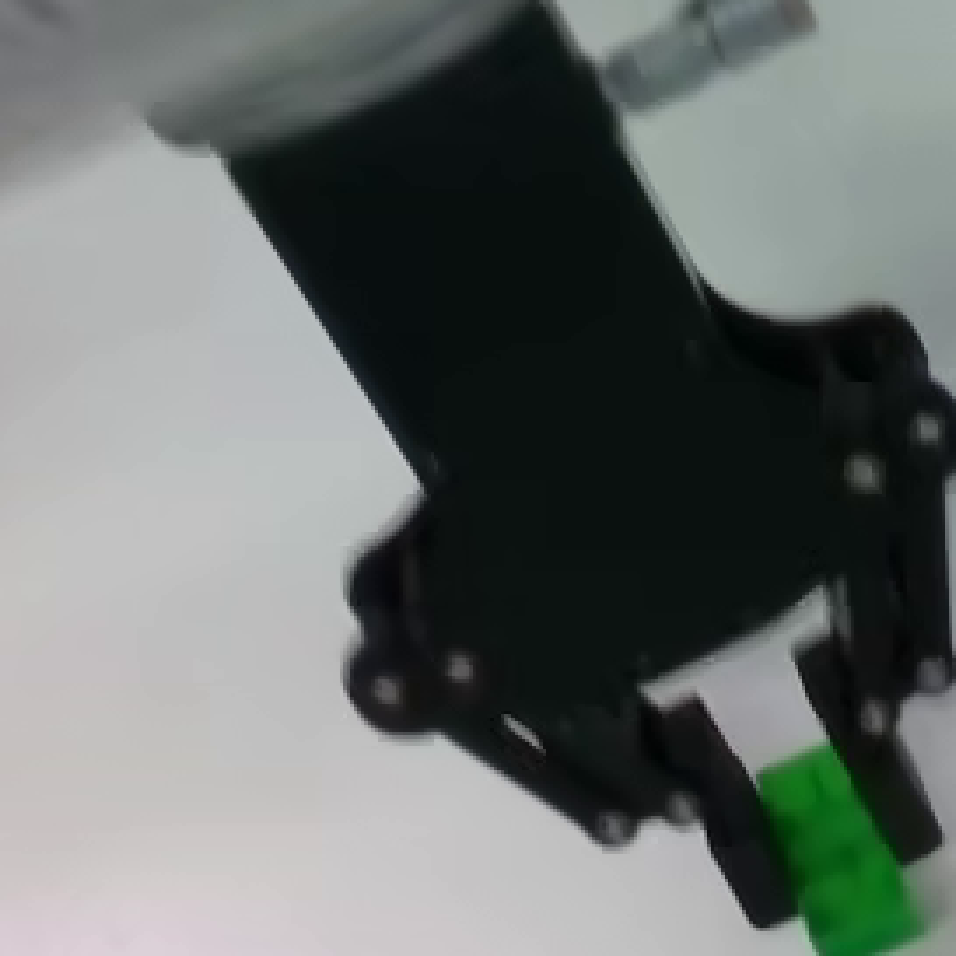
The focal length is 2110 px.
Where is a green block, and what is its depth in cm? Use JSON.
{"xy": [849, 884], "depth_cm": 30.6}
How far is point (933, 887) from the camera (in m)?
0.317
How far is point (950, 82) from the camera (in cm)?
44.9
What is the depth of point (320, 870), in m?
0.356
